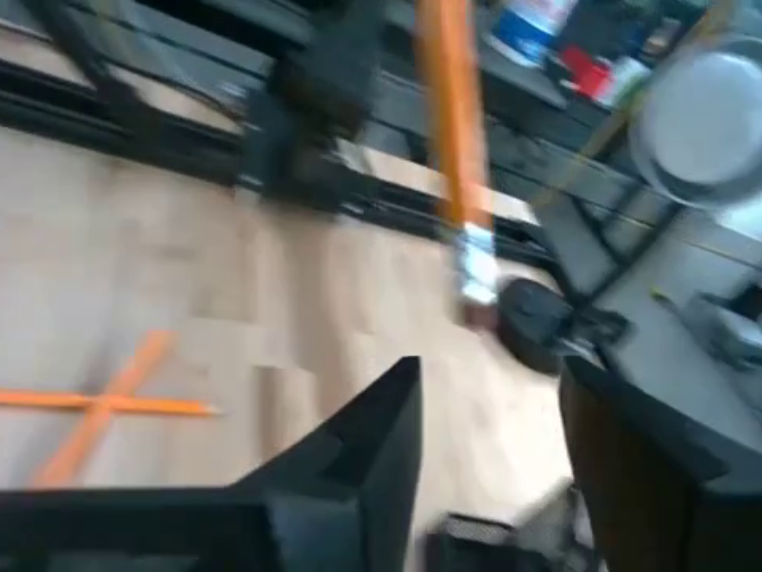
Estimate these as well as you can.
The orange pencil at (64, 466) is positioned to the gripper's left.
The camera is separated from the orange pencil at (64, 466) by 27 cm.
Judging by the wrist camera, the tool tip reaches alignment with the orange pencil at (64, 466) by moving down.
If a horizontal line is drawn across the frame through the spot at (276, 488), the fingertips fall above it.
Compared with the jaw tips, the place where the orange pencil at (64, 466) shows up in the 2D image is lower.
